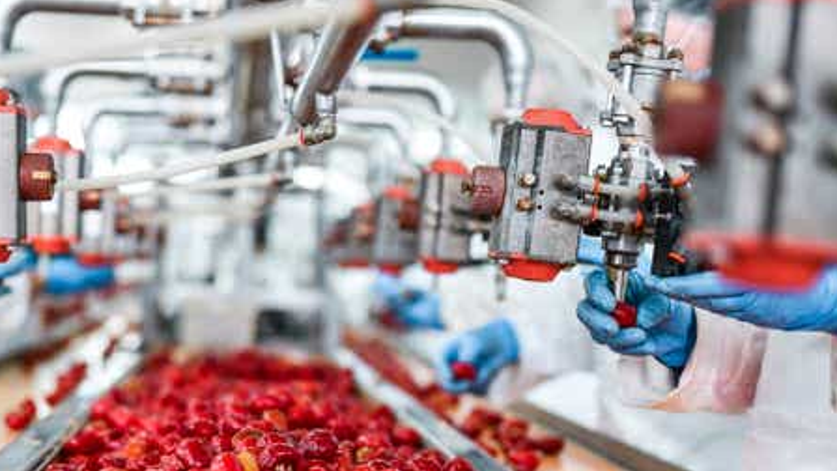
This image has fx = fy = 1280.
Taking depth into account, the metal pipe @ (481, 32) and the blue rubber glove @ (772, 303) are 66 centimeters apart.
The camera is separated from the metal pipe @ (481, 32) by 163 centimeters.
Point (707, 105) sits 71 centimeters from the camera.
